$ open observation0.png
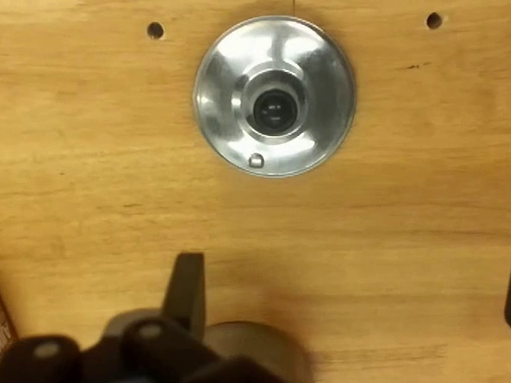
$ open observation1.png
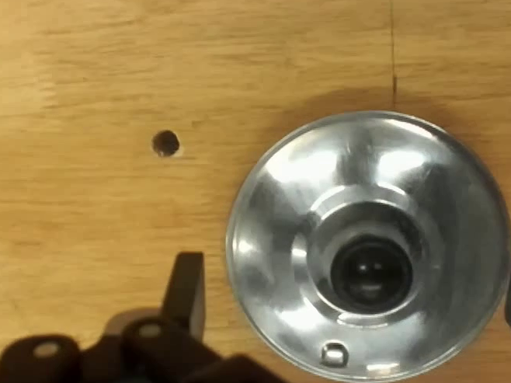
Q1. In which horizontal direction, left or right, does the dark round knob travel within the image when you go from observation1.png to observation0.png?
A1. left

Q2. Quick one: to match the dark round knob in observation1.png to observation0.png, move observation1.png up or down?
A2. up

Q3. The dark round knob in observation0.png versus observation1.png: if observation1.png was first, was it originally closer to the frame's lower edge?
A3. yes

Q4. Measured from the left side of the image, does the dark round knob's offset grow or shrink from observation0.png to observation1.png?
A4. grow

